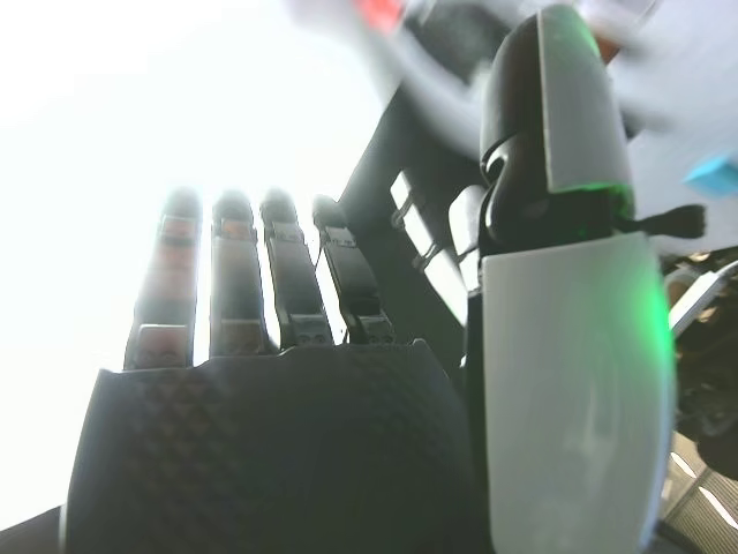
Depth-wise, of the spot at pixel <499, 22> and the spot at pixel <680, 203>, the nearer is the spot at pixel <499, 22>.
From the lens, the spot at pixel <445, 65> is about 433 mm away.
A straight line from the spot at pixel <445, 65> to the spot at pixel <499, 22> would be 99 mm long.
